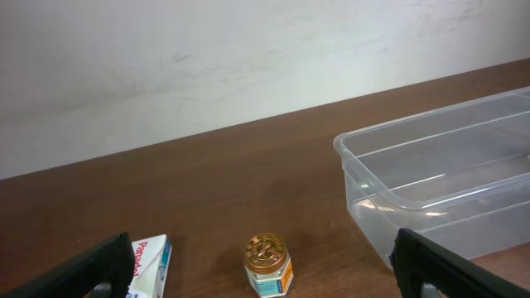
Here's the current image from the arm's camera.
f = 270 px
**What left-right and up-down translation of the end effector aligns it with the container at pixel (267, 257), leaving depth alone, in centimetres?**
0.2 cm to the right, 11.7 cm down

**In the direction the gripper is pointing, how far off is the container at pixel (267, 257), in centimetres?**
10.0 cm

